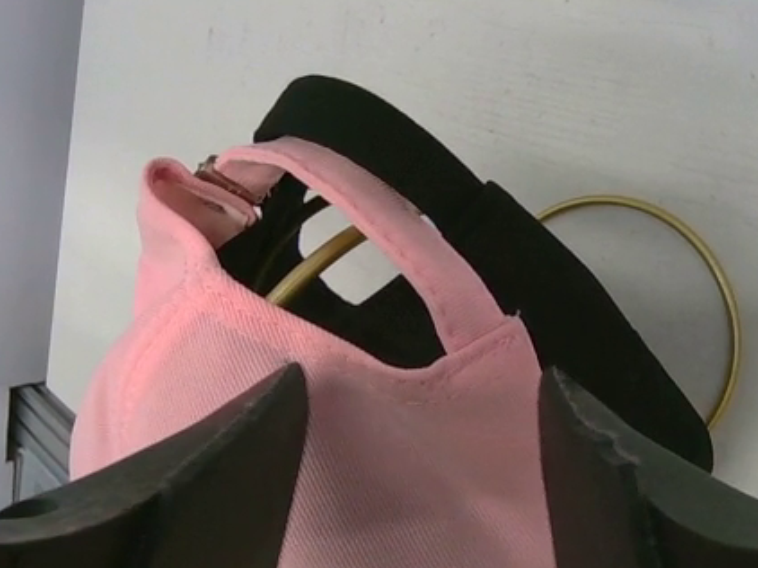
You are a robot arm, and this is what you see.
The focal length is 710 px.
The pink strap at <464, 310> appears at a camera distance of 16 centimeters.
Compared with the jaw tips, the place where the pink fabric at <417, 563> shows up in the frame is lower.
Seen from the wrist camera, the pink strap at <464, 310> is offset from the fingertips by 1 centimeter to the right.
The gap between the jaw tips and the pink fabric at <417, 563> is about 4 centimeters.
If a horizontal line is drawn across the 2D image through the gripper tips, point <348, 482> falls below it.
